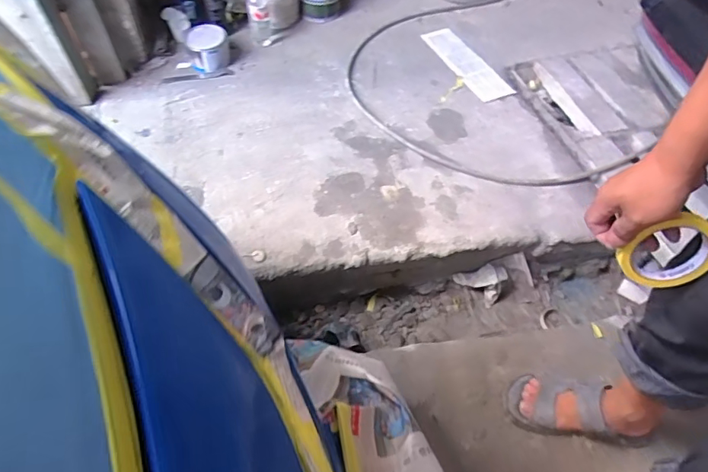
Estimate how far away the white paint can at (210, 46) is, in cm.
157.7
